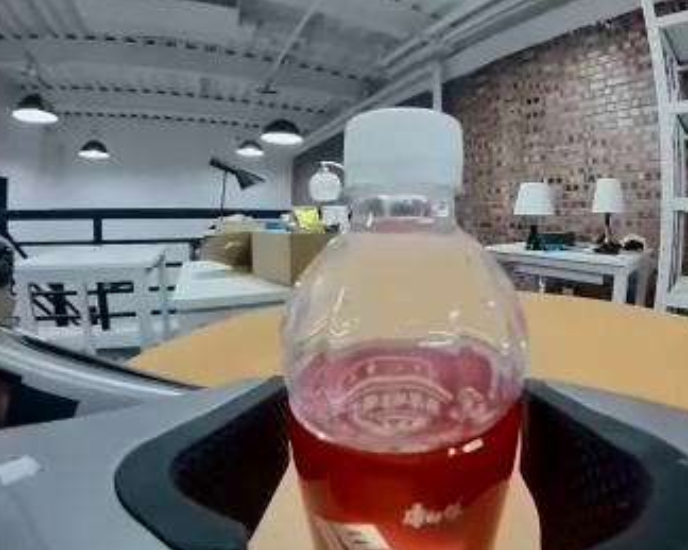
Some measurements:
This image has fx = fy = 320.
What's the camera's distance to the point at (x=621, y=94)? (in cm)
About 136.3 centimetres.
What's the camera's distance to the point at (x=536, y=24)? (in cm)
About 176.7 centimetres.
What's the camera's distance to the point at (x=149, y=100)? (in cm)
About 445.0 centimetres.
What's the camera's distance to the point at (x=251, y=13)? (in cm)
About 251.9 centimetres.
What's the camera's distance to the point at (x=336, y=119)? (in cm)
About 467.2 centimetres.
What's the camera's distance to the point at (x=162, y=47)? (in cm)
About 307.4 centimetres.
